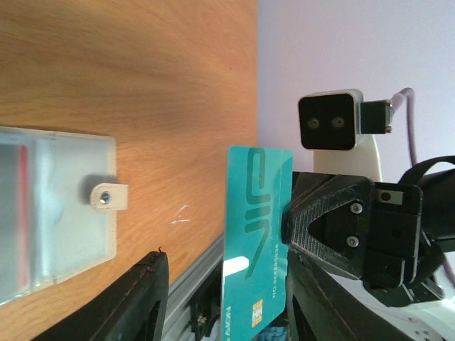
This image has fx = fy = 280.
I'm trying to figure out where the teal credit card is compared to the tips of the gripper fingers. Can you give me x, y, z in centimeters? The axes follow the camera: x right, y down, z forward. (1.4, -3.2, 2.4)
